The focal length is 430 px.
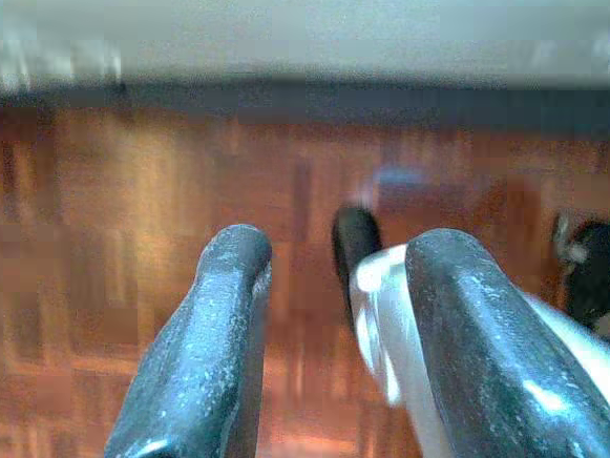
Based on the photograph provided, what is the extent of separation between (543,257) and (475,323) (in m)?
0.66

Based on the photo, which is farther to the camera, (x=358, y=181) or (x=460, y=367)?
(x=358, y=181)

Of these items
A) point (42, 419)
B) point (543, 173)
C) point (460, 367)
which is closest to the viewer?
point (460, 367)

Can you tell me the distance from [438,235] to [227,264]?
0.05 meters

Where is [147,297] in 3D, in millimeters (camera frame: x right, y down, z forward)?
(-262, 114, 713)

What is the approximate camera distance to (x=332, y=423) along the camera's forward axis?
725mm

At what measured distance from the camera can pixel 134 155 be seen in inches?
26.06

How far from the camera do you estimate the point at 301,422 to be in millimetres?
731

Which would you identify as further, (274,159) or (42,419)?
(42,419)

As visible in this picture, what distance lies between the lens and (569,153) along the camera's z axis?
0.60m

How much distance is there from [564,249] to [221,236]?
0.67 meters

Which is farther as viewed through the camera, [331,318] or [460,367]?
[331,318]

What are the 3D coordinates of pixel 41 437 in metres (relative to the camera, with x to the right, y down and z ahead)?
(-0.484, 0.383, 0.789)

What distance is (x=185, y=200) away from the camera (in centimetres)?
67.1

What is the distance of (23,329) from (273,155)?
53.4 centimetres

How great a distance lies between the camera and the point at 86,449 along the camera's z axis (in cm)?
78.7

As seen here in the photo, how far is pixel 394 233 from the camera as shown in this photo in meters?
0.65

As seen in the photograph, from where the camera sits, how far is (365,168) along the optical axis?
634 mm

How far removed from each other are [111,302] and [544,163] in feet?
2.34

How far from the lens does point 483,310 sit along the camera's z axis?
2.65 inches

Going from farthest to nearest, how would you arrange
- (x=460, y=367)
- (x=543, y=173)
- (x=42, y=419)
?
(x=42, y=419) > (x=543, y=173) > (x=460, y=367)

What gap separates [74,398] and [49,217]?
0.33 m

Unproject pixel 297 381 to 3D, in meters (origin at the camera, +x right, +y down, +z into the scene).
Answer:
(-0.012, 0.254, 0.714)
